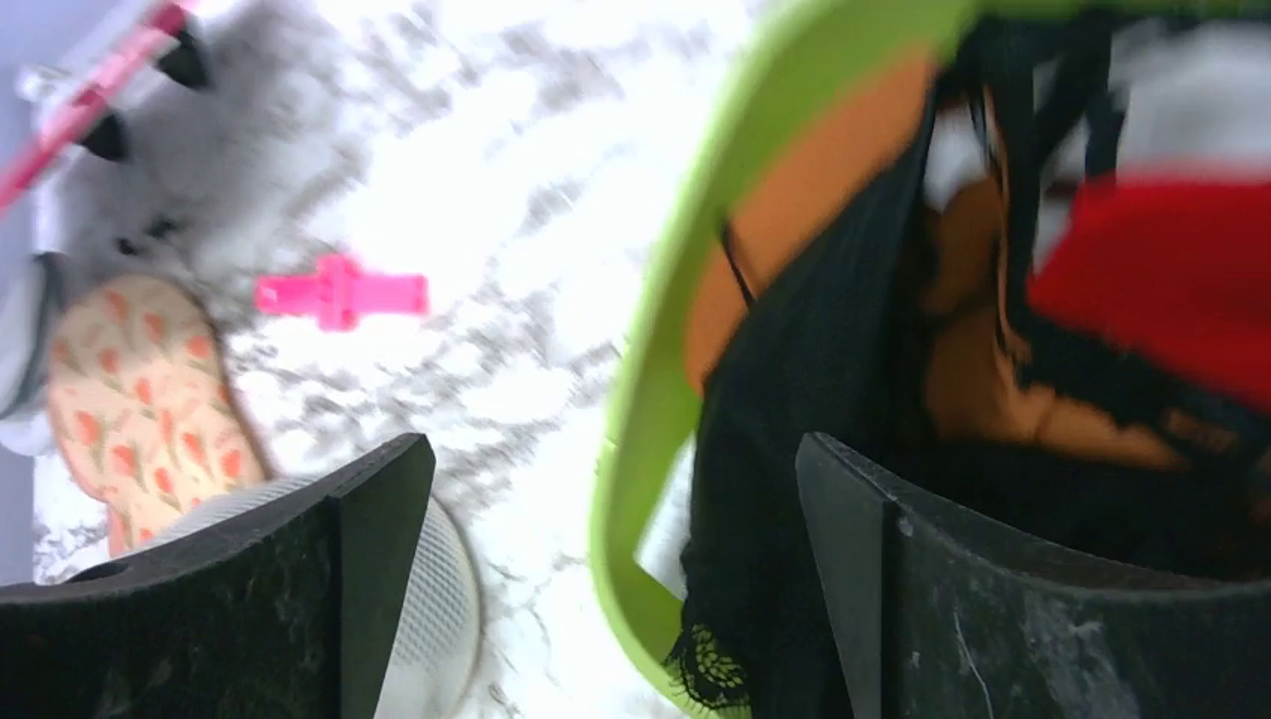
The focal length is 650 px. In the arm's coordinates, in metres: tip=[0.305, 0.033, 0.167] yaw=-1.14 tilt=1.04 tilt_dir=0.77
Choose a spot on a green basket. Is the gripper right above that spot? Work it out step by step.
Green basket: pixel (828, 38)
Where the gripper would land: (725, 433)
Error right in the picture ~ 0.030 m
Error up in the picture ~ 0.138 m
Picture right, in the arm's axes = (cos(yaw), sin(yaw)) = (cos(-1.14), sin(-1.14)) = (0.418, -0.909)
Picture up, in the arm's axes = (-sin(yaw), cos(yaw)) = (0.909, 0.418)
Move = error right * picture right + error up * picture up = 0.030 * (0.418, -0.909) + 0.138 * (0.909, 0.418) = (0.138, 0.030) m
New position = tip + move = (0.305, 0.033) + (0.138, 0.030) = (0.443, 0.063) m
Distance to move = sqrt(0.138**2 + 0.030**2) = 0.141 m
Lined up (within 0.02 m)? 0.141 >= 0.02, so no
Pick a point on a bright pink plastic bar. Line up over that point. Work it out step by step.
Bright pink plastic bar: pixel (337, 295)
Where the gripper would land: (725, 433)
Error right in the picture ~ -0.310 m
Error up in the picture ~ 0.087 m
Picture right, in the arm's axes = (cos(yaw), sin(yaw)) = (cos(-1.14), sin(-1.14)) = (0.418, -0.909)
Picture up, in the arm's axes = (-sin(yaw), cos(yaw)) = (0.909, 0.418)
Move = error right * picture right + error up * picture up = -0.310 * (0.418, -0.909) + 0.087 * (0.909, 0.418) = (-0.050, 0.318) m
New position = tip + move = (0.305, 0.033) + (-0.050, 0.318) = (0.255, 0.351) m
Distance to move = sqrt((-0.050)**2 + 0.318**2) = 0.322 m
Already lined up (within 0.02 m)? 0.322 >= 0.02, so no
